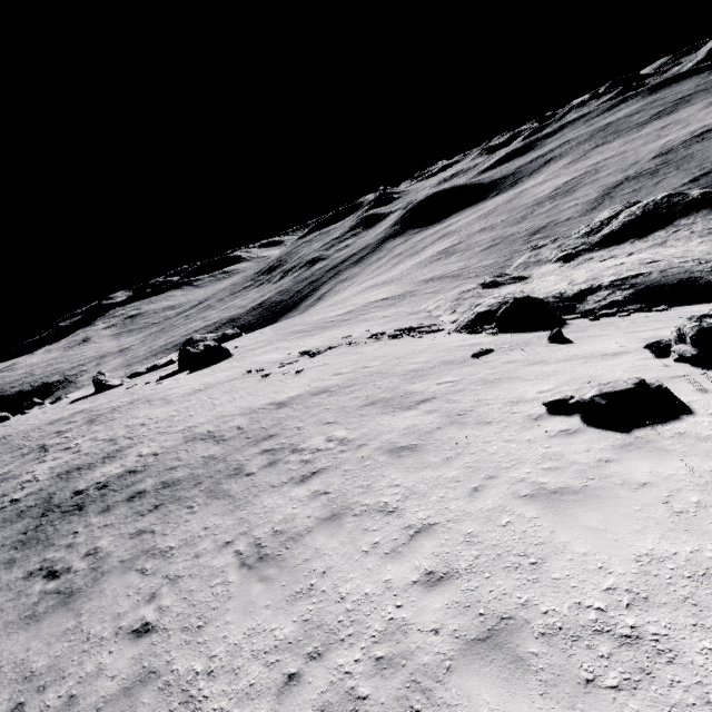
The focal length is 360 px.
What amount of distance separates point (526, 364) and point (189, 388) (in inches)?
948

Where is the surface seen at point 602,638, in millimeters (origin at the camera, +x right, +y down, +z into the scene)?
(2498, 2859, 3609)

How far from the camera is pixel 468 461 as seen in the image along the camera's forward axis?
7.75 m

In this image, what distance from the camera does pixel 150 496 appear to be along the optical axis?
12195mm

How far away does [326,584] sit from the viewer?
6.12m

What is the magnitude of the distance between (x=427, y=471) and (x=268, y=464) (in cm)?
552

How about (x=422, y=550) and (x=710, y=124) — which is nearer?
(x=422, y=550)

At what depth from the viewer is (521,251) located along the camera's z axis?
52.1m

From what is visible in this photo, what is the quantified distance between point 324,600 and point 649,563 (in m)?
4.55

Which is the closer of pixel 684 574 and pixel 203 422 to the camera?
pixel 684 574

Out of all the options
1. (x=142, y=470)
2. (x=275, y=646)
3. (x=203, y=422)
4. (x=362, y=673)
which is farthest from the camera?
(x=203, y=422)

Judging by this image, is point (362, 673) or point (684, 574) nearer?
point (684, 574)

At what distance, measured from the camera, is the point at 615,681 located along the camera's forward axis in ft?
10.7

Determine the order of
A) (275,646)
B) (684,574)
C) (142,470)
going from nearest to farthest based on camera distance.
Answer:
(684,574)
(275,646)
(142,470)

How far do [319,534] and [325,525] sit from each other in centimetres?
23

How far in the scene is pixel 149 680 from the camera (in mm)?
5805

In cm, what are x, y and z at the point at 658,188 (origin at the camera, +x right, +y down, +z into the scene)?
(4290, -2378, 5056)

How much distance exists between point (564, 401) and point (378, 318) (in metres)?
32.7

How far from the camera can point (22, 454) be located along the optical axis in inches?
958

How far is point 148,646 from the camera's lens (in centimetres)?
645

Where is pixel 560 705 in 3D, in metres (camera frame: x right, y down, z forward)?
(1.88, 3.22, 3.28)

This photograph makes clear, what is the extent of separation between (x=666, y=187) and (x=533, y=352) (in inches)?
2217

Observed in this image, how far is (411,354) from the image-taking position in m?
19.4
